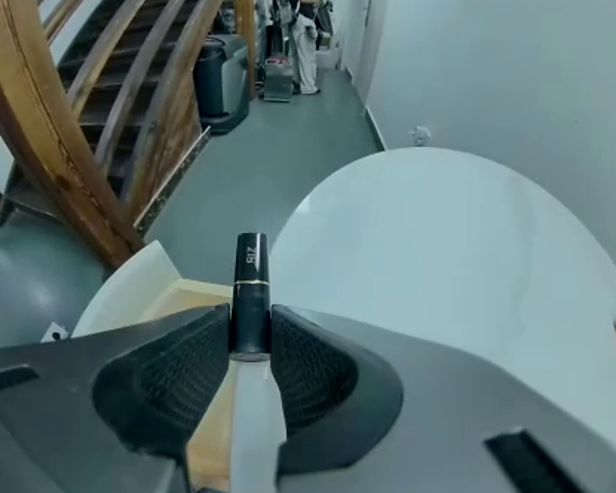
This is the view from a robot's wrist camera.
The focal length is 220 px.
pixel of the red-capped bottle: not found
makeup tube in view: 1
